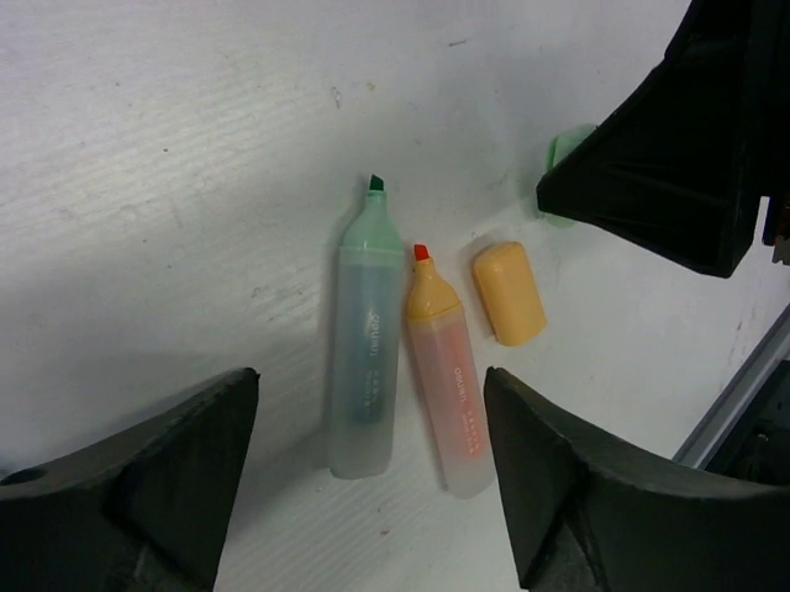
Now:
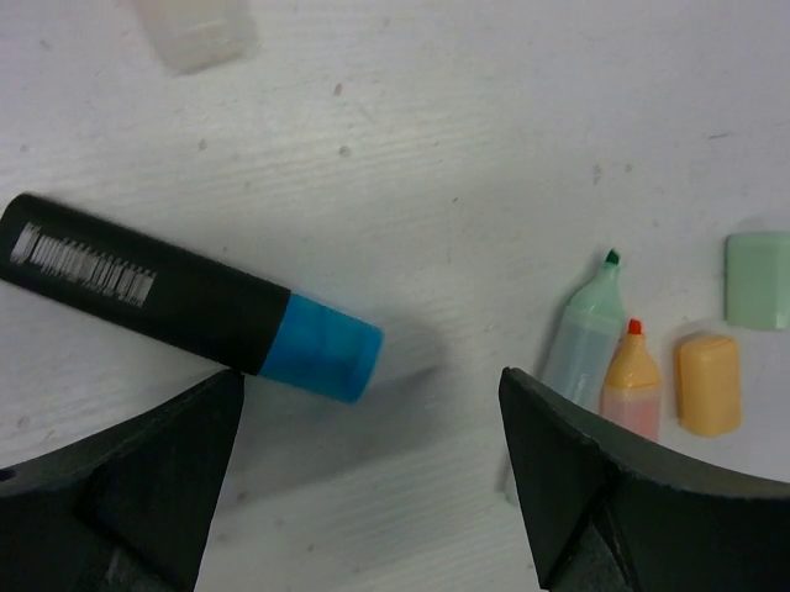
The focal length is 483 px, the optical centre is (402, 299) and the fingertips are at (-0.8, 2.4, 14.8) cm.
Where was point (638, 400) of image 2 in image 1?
[445, 326]
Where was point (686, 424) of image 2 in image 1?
[500, 339]
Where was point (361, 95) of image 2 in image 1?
out of view
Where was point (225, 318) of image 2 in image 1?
out of view
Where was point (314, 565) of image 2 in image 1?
out of view
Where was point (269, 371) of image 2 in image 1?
out of view
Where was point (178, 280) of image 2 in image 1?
out of view
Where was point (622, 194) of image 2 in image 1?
[372, 115]
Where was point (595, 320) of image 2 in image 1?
[374, 255]
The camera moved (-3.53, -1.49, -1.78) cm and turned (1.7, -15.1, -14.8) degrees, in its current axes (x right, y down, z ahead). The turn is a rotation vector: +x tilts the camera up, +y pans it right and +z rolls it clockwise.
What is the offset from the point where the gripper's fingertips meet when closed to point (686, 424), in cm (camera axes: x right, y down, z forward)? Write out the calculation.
In image 1: (500, 339)
Lens distortion: small
Without the rotation = (500, 339) rotated by (-1.7, 15.1, 14.8) degrees = (625, 401)
Parallax in x = 625 - 686 = -61 px
Pixels from centre = 625 - 402 = 223 px
Depth = (focal length * move right - pixels from centre * move ahead) / parallax = (483 * (-3.53) - 223 * (-1.78)) / (-61) = (-1704.99 - (-396.94)) / (-61) = -1308.05 / (-61) = 21.4 cm
Right of the camera ≈ 12.8 cm
Down from the camera ≈ 5.6 cm
From the fingertips = (right, down, depth) - fingertips = (12.8, 5.6, 21.4) - (-0.8, 2.4, 14.8) = (13.6, 3.2, 6.6) cm
Between the fingers? no
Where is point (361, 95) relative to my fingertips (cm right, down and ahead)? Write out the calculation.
In image 1: out of view, so can't triangulate
Depth ≈ 15.1 cm
Right of the camera = (x - centre x) * depth / focal length = (361 - 402) * 15.1 / 483 = -1.3 cm
Down from the camera = (y - centre y) * depth / focal length = (95 - 299) * 15.1 / 483 = -6.4 cm
From the fingertips = (right, down, depth) - fingertips = (-1.3, -6.4, 15.1) - (-0.8, 2.4, 14.8) = (-0.5, -8.8, 0.3) cm
Between the fingers? no
